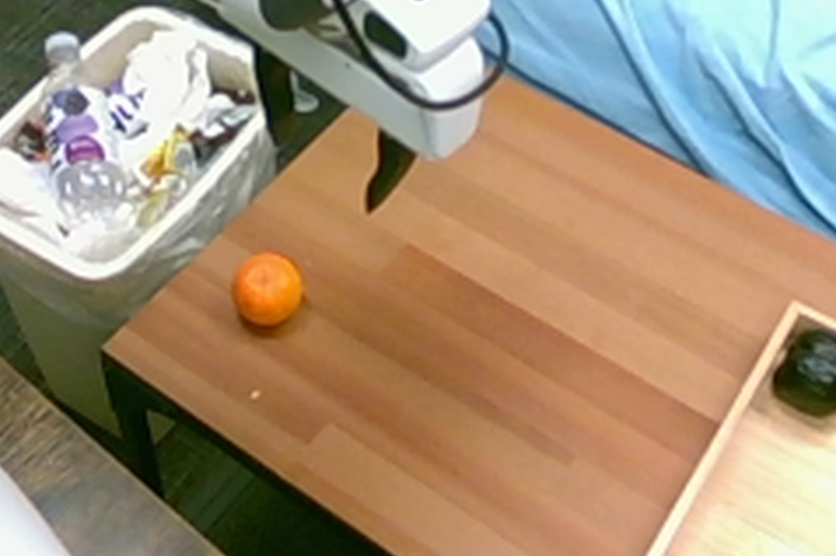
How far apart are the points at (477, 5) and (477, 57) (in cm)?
3.4
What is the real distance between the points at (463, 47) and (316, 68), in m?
0.112
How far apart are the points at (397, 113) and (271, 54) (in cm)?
12.2
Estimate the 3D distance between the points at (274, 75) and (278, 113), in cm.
3.5
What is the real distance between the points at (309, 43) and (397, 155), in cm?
9.3
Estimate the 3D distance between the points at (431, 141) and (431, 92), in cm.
4.2
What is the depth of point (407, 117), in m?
0.847
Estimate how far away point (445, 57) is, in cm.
81.3
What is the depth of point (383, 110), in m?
0.862
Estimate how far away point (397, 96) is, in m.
0.844
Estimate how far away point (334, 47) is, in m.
0.866
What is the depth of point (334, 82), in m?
0.885
